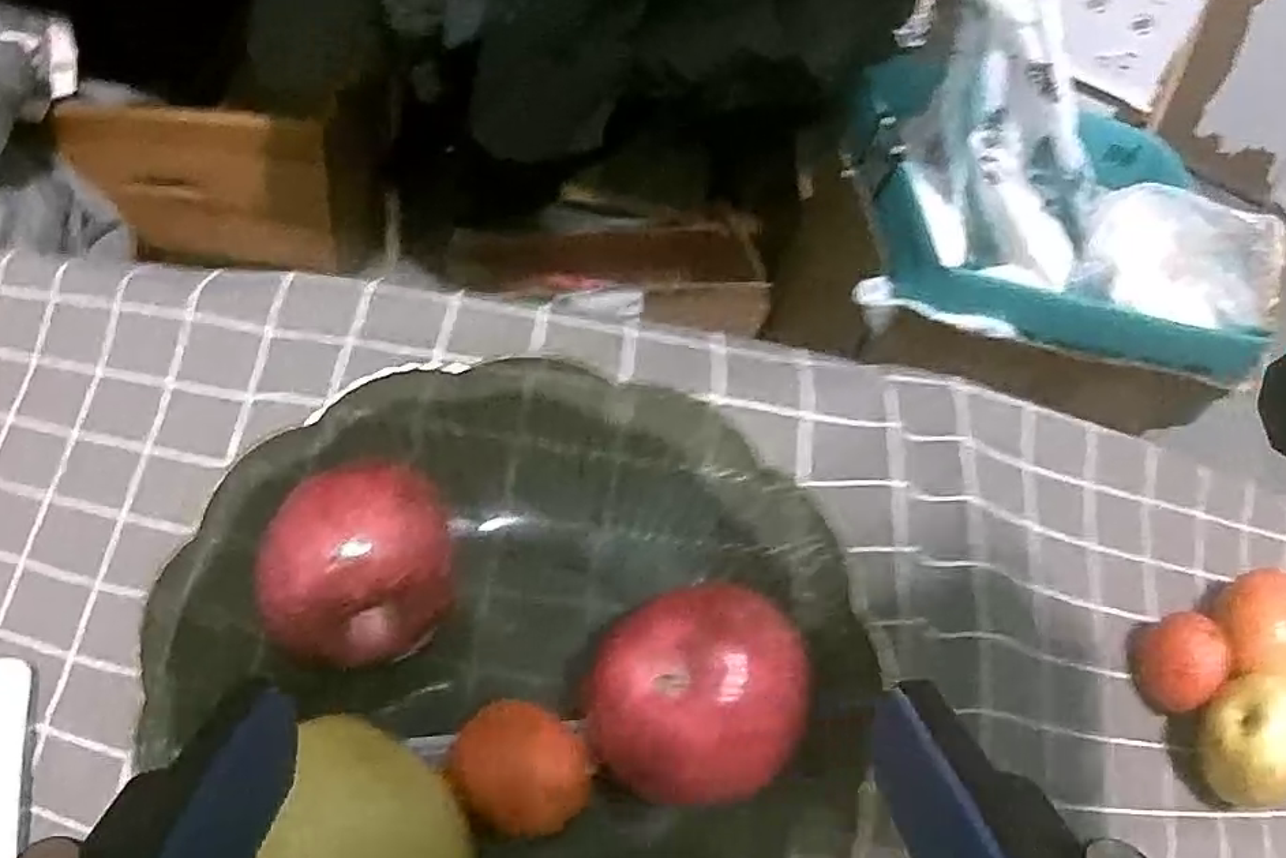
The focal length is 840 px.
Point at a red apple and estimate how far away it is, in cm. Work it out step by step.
Position in the image: (694, 697)
Opposite edges: (581, 693), (809, 693)
Apparent size = 809 − 581 = 228 px
Physical size ≈ 7.0 cm
Depth = focal length × physical size ÷ apparent size = 840 × 7.0 ÷ 228 = 25.8 cm
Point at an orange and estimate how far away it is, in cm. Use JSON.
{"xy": [520, 772], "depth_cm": 23.9}
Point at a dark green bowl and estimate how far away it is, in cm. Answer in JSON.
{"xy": [588, 494], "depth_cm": 33.2}
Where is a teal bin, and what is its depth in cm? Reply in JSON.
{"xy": [899, 87], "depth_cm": 59.1}
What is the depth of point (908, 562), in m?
0.315
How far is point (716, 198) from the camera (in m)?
0.865
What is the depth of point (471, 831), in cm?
24.7
